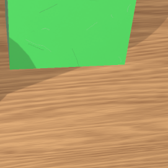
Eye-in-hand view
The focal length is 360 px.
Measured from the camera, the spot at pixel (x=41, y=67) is 0.152 meters away.
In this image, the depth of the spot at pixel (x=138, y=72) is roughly 0.232 meters.
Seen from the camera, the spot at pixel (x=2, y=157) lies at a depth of 0.250 meters.
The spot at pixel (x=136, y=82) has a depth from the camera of 0.236 meters.
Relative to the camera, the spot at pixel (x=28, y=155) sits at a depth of 0.254 meters.
